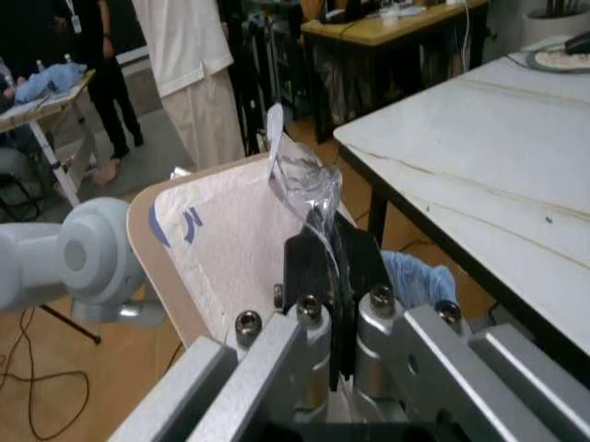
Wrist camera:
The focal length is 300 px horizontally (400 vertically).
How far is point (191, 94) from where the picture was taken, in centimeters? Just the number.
113.5
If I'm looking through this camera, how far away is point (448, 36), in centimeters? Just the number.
224.7
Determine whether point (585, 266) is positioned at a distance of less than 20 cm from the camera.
no
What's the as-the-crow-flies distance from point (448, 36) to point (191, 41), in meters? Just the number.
2.004
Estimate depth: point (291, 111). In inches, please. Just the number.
125.3
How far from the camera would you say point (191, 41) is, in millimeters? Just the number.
1124
